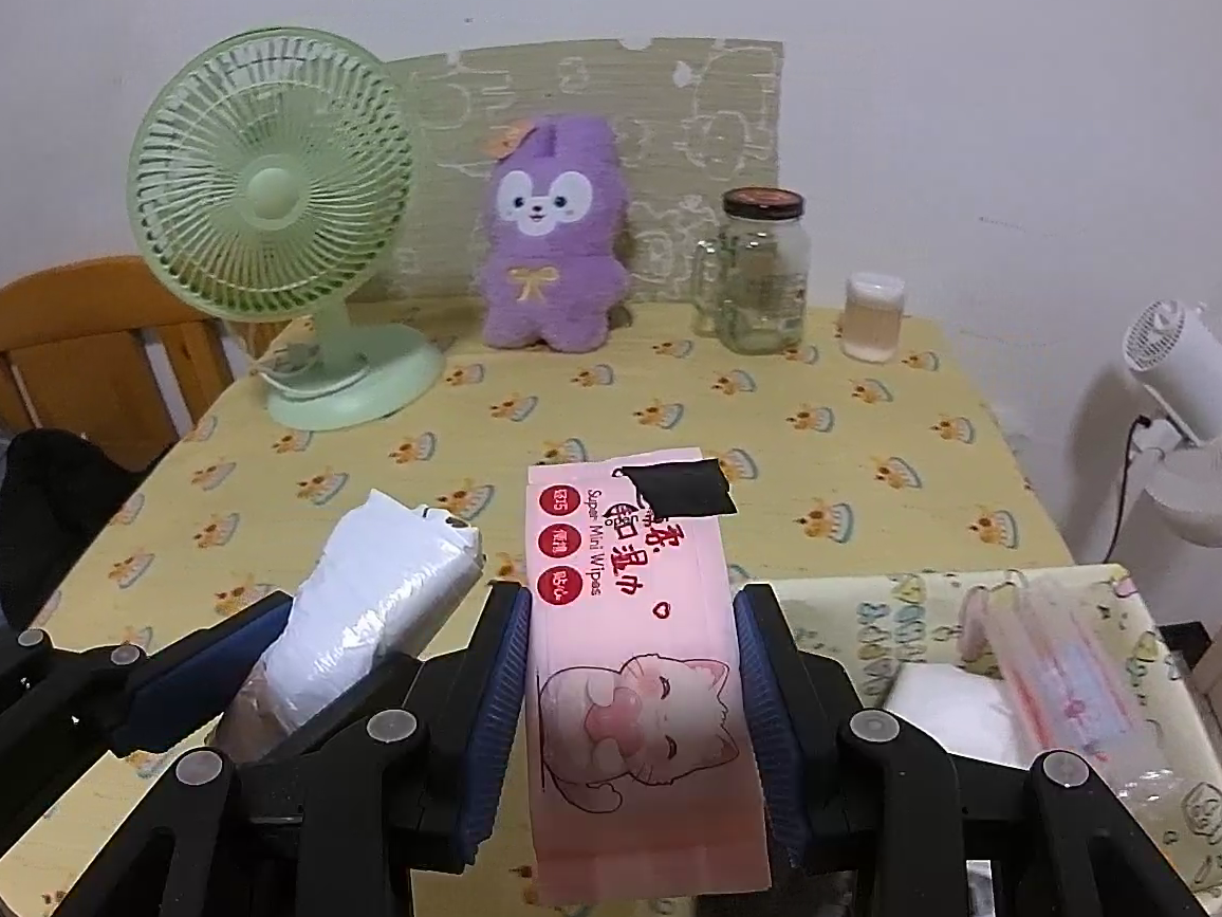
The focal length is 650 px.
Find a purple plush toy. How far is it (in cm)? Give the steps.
Position in the image: (554, 237)
Endpoints: (487, 233), (621, 233)
Span in pixels = 621 - 487 = 134 px
Actual span: about 12.3 cm
Distance from the camera = focal length * actual span / span in pixels = 650 * 12.3 / 134 = 59.7 cm
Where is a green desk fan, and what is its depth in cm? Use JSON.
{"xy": [272, 211], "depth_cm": 36.3}
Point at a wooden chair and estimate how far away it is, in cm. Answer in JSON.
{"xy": [76, 337], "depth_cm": 71.8}
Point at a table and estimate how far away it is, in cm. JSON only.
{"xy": [869, 443], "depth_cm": 45.9}
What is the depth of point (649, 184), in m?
0.62
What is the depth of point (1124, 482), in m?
0.58
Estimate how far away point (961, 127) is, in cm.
54.5
